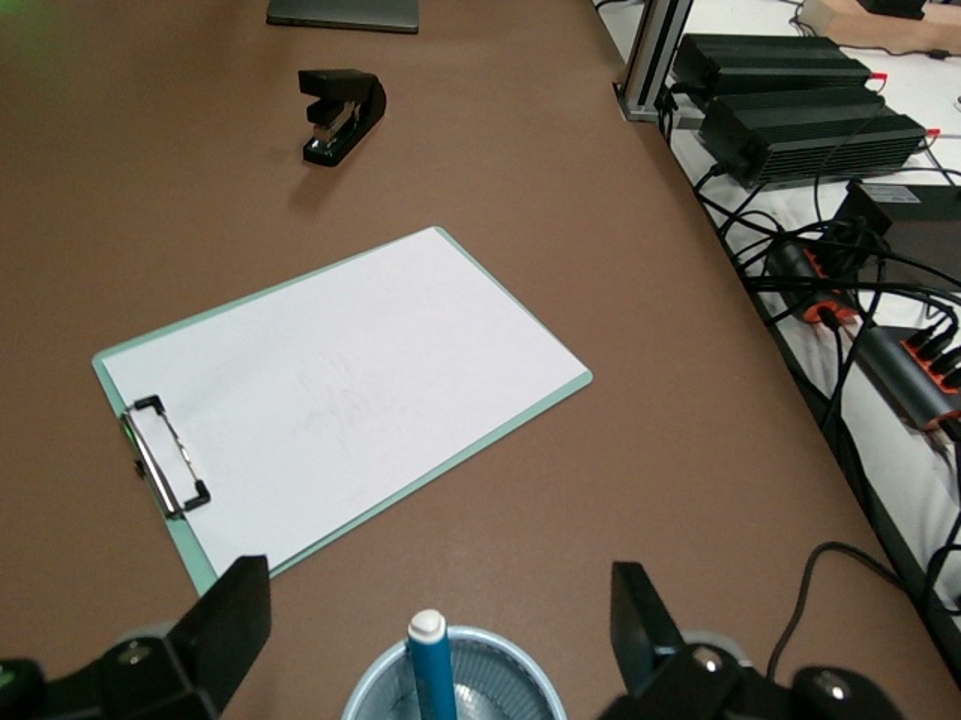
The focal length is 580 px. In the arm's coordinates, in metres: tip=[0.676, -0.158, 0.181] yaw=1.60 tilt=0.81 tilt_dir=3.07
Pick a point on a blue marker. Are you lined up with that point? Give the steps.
Blue marker: pixel (430, 668)
Going straight down, the gripper lands at: (435, 641)
Offset right in the image: about -0.001 m
Offset up in the image: about -0.008 m
Image right, in the arm's axes = (cos(yaw), sin(yaw)) = (cos(1.60), sin(1.60)) = (-0.029, 1.000)
Image up, in the arm's axes = (-sin(yaw), cos(yaw)) = (-1.000, -0.029)
Move = offset right * image right + offset up * image up = -0.001 * (-0.029, 1.000) + (-0.008) * (-1.000, -0.029) = (0.008, -0.001) m
Target = tip + move = (0.676, -0.158) + (0.008, -0.001) = (0.684, -0.159) m
Length of the move = sqrt(0.008^2 + (-0.001)^2) = 0.008 m
Lined up (within 0.02 m)? 0.008 < 0.02, so yes
